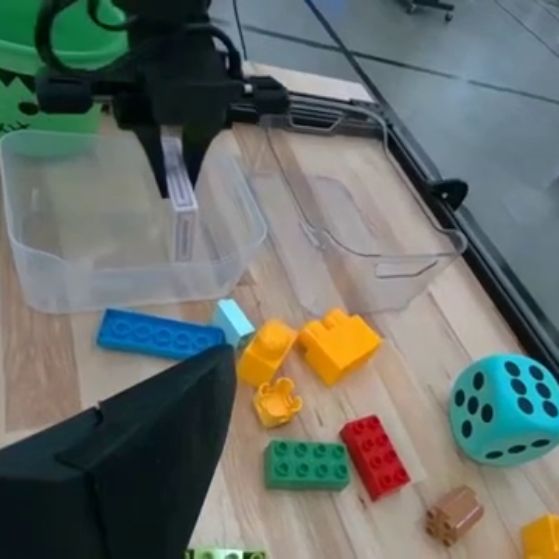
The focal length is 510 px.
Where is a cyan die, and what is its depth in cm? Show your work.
Position in the image: (508, 416)
Endpoints: (508, 354), (508, 465)
Apparent span = 465 - 354 = 111 px
True span ≈ 10.5 cm
Depth = focal length × true span / apparent span = 510 × 10.5 / 111 = 48.2 cm
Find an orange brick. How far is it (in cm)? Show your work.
Position in the image: (340, 340)
Endpoints: (311, 364), (363, 320)
Apparent span = √((363 - 311)² + (364 - 320)²) = 68 px
True span ≈ 6.9 cm
Depth = focal length × true span / apparent span = 510 × 6.9 / 68 = 51.8 cm
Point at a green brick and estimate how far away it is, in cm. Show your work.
Position in the image: (305, 465)
Endpoints: (266, 465), (347, 465)
Apparent span = 347 - 266 = 81 px
True span ≈ 6.5 cm
Depth = focal length × true span / apparent span = 510 × 6.5 / 81 = 40.9 cm
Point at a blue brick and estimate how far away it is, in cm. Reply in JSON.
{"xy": [135, 333], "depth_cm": 41.3}
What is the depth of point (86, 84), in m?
0.349
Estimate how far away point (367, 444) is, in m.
0.428
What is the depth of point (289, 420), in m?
0.425
